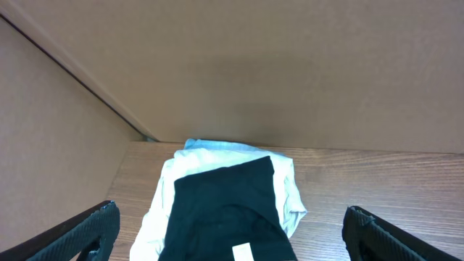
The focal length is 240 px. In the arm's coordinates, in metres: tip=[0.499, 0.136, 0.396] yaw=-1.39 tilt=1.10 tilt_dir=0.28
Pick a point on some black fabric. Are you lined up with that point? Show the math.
Black fabric: pixel (225, 217)
Spot straight below the gripper: below the image
Offset right in the image ≈ -0.062 m
Offset up in the image ≈ 0.082 m
Image right, in the arm's axes = (cos(yaw), sin(yaw)) = (cos(-1.39), sin(-1.39)) = (0.180, -0.984)
Image up, in the arm's axes = (-sin(yaw), cos(yaw)) = (0.984, 0.180)
Move = offset right * image right + offset up * image up = -0.062 * (0.180, -0.984) + 0.082 * (0.984, 0.180) = (0.070, 0.076) m
Target = tip + move = (0.499, 0.136) + (0.070, 0.076) = (0.569, 0.212) m
Length of the move = sqrt(0.070^2 + 0.076^2) = 0.103 m
Lined up (within 0.02 m)? 0.103 >= 0.02, so no
